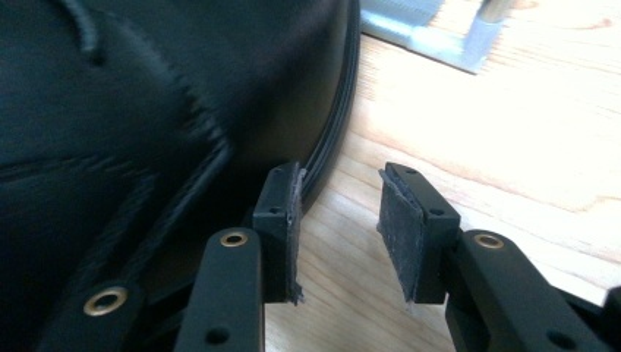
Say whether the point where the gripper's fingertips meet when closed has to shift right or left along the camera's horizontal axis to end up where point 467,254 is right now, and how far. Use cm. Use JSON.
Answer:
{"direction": "right", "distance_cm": 2.3}

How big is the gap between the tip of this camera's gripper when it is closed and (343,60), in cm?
5.5

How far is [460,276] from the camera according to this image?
0.221 ft

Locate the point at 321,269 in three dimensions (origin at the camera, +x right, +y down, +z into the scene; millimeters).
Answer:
(4, 34, 117)

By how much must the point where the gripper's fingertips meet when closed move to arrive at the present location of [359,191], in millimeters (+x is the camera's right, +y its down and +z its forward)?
(11, 0, 16)

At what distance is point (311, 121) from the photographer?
10.8 centimetres

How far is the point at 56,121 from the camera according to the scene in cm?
7.1

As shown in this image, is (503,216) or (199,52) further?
(503,216)

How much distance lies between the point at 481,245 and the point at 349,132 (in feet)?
0.275

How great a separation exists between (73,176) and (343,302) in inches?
3.47

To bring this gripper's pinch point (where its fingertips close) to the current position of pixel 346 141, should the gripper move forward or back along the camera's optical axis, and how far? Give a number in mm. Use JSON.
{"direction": "forward", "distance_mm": 26}

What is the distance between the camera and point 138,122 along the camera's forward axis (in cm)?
8.2

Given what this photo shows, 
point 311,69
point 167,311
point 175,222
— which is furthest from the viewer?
point 311,69

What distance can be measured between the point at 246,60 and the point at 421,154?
0.079 meters

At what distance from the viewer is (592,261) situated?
0.110 m

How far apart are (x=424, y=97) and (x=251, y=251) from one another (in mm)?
115

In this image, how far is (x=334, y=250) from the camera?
0.119 meters

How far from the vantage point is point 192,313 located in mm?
50

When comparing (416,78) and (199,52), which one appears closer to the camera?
(199,52)

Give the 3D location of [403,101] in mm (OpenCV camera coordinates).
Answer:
(43, -34, 145)

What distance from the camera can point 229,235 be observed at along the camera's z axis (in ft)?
0.227

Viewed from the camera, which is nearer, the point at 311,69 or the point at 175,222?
the point at 175,222

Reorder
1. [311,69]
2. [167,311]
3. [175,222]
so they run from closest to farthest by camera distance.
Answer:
[167,311] → [175,222] → [311,69]

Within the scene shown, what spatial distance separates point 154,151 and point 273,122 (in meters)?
0.034

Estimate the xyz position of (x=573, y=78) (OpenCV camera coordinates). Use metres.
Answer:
(0.120, -0.044, 0.143)

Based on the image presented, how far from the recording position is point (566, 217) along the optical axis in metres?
0.117

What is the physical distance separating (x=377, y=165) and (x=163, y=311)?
0.096 meters
